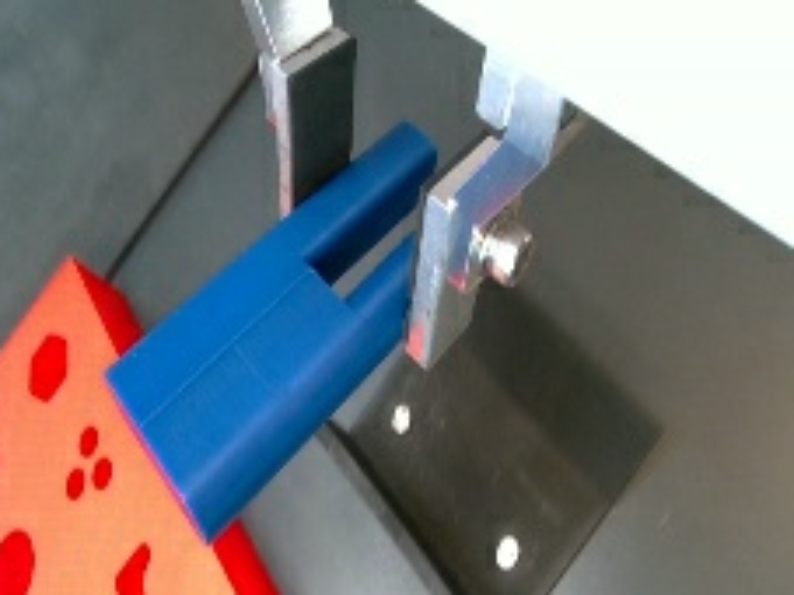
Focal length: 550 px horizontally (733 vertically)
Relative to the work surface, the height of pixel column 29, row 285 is 34 mm.
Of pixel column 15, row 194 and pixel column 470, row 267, pixel column 470, row 267 is higher.
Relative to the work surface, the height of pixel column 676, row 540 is 0 mm.
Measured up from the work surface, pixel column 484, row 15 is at 230 mm.
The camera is 296 mm above the work surface.
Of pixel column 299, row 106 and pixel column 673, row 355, pixel column 299, row 106 is higher.
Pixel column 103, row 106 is 52 mm above the work surface.
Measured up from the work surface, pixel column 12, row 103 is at 84 mm.
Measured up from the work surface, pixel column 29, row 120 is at 74 mm.
